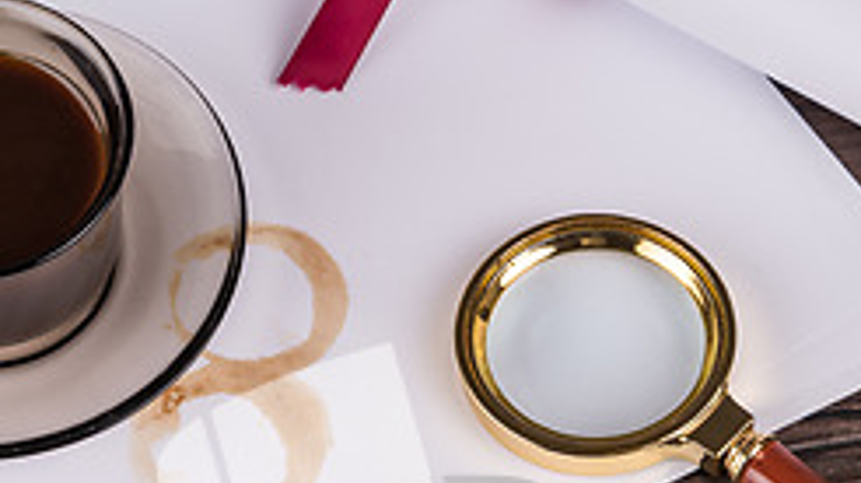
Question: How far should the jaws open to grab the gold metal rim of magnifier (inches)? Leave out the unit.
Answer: 2.9

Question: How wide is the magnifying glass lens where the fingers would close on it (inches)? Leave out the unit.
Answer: 2.3

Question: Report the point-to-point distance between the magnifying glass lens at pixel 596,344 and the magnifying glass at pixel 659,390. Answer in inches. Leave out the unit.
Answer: 0.8

